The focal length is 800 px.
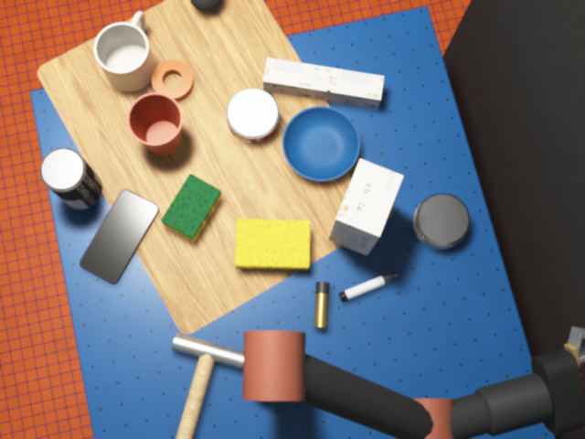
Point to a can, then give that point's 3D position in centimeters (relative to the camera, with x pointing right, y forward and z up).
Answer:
(441, 220), at (23.1, 123.7, -0.2)

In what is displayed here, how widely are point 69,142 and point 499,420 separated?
78.0 cm

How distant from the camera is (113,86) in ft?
4.29

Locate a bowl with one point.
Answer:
(321, 143)

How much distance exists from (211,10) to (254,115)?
0.20m

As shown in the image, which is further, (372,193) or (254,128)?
(254,128)

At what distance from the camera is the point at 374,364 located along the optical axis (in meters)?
1.23

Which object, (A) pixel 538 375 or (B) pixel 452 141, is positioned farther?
(B) pixel 452 141

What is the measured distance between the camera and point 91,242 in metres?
1.25

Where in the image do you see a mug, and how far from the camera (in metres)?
[125,54], 1.315 metres

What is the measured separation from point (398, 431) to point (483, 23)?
0.75 m

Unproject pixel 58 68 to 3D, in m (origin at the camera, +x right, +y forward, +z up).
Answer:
(-0.383, 1.312, 0.248)

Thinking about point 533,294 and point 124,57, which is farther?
point 533,294

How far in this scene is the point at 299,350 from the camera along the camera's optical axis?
81.8 cm

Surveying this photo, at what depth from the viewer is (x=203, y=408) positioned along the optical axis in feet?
3.96

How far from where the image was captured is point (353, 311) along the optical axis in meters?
1.24

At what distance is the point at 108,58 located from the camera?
51.66 inches

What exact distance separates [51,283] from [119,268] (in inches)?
34.81

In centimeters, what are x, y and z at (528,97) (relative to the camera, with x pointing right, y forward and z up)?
(36.7, 124.2, 18.9)

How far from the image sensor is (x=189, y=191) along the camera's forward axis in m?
1.24
